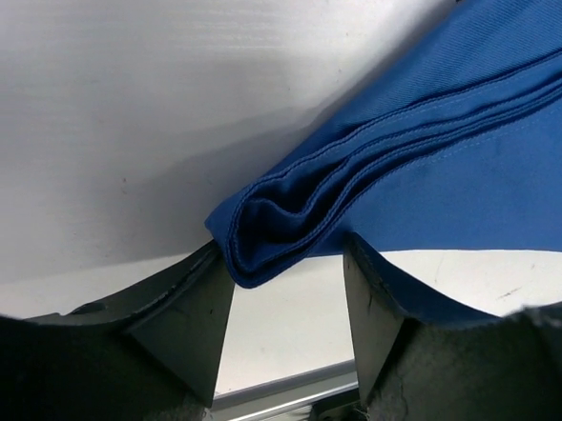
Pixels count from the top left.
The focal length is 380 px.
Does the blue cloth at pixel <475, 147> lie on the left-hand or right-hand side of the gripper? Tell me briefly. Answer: Pretty sure it's right.
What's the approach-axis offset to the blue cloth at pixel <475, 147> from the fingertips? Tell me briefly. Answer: 2.7cm or so.
